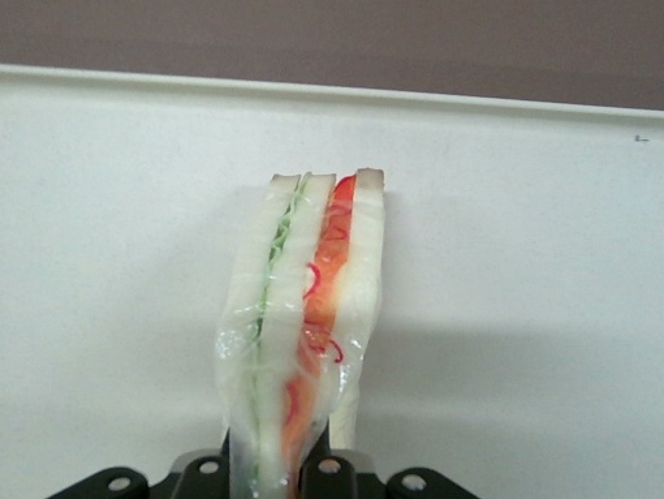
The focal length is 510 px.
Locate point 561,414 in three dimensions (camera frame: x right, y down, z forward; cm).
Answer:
(10.6, 7.7, 23.2)

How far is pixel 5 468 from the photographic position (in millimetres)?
222

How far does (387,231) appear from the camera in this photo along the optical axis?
0.754 ft

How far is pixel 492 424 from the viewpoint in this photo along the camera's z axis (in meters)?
0.23

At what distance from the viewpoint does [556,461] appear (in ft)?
0.76

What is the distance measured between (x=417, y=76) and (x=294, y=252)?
11.5 centimetres

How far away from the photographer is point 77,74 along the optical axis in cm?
22.0

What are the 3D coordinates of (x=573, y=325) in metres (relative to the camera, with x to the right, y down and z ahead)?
(0.111, 0.035, 0.232)

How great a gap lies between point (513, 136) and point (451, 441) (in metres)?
0.14

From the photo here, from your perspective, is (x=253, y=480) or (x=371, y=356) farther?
(x=371, y=356)

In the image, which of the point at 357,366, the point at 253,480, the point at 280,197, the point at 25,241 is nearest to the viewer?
the point at 253,480

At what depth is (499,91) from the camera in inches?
9.29

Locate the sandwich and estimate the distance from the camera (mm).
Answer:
(300, 325), 146 mm

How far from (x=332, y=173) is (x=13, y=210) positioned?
0.474 feet

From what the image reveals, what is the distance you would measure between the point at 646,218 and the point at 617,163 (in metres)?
0.03

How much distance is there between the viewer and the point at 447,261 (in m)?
0.23

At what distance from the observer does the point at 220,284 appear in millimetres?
227
